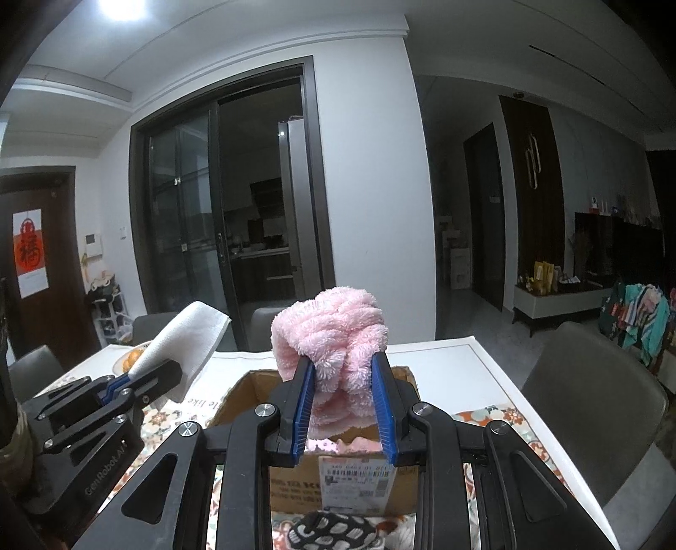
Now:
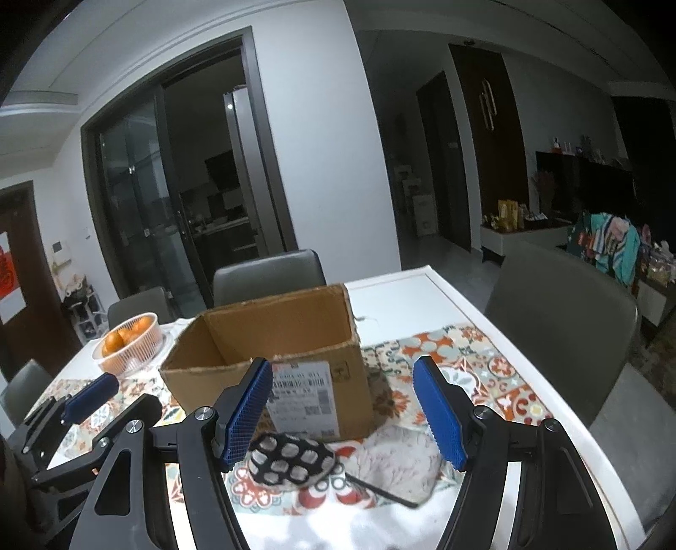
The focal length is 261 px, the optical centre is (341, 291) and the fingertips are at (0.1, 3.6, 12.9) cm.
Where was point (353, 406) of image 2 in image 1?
[407, 493]
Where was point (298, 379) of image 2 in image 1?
[364, 470]
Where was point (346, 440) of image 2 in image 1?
[388, 516]
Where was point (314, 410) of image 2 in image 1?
[368, 493]
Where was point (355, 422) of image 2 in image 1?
[403, 504]
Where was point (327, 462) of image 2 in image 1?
[369, 537]
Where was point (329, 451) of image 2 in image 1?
[372, 526]
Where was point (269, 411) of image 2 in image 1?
[322, 491]
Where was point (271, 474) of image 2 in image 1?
[313, 545]
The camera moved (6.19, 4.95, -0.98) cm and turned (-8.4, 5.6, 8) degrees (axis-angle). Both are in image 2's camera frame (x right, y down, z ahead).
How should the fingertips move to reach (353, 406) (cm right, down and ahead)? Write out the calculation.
Match in image 1: (407, 493)
Lens distortion: too large to triangulate
Estimated depth ~ 25.5 cm
Right of the camera ~ 1.3 cm
Down from the camera ~ 12.0 cm
From the fingertips = (right, down, depth) - fingertips = (1.3, 12.0, 25.5) - (0.1, 3.6, 12.9) = (1.2, 8.4, 12.6) cm
Would the fingertips close on that exact spot? no
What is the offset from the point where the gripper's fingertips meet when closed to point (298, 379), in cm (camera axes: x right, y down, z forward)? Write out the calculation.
Match in image 1: (364, 470)
Lens distortion: too large to triangulate
Estimated depth ~ 23.4 cm
Right of the camera ~ -4.0 cm
Down from the camera ~ 8.3 cm
From the fingertips = (right, down, depth) - fingertips = (-4.0, 8.3, 23.4) - (0.1, 3.6, 12.9) = (-4.1, 4.7, 10.5) cm
Would the fingertips close on that exact spot? no
